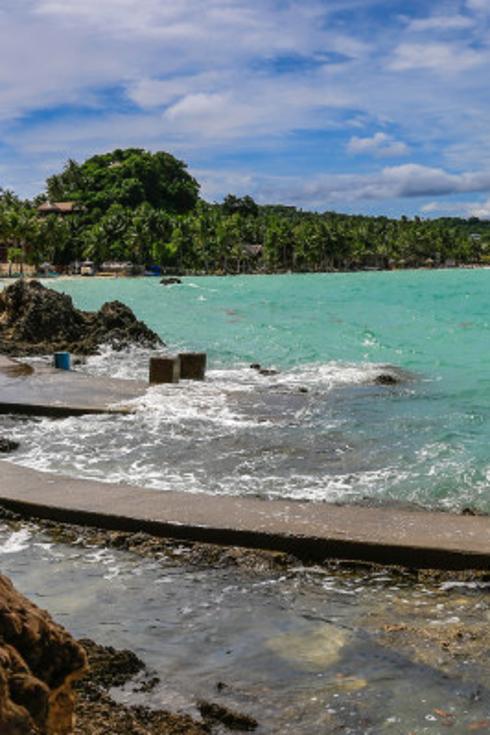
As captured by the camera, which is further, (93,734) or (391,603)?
(391,603)

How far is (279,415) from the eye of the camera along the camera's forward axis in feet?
60.7

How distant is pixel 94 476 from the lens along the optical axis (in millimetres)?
13380

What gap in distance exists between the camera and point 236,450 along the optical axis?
49.3 ft

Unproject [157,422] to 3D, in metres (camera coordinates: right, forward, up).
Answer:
(-1.70, 17.05, -1.08)

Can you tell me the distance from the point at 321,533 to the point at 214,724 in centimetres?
347

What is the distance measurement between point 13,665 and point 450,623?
5.93m

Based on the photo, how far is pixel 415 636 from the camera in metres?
7.48

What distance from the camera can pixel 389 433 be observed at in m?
16.8

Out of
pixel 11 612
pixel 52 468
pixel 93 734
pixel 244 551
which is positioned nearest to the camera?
pixel 11 612

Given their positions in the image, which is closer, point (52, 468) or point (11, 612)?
point (11, 612)

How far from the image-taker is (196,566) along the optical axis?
9214 millimetres

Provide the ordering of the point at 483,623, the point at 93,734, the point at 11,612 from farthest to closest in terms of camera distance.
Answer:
the point at 483,623, the point at 93,734, the point at 11,612

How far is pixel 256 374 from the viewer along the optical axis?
25159 millimetres

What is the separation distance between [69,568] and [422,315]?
157 ft

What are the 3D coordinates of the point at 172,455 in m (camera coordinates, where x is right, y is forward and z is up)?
(-1.21, 14.64, -1.49)

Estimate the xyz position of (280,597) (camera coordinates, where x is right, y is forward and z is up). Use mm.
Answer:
(362, 8418, -2245)

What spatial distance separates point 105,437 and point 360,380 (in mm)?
10409

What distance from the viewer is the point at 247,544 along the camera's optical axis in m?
9.57

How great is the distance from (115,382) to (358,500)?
10461 mm

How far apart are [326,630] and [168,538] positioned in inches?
110

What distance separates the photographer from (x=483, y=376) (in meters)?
26.2

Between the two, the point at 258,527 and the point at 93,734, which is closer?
the point at 93,734
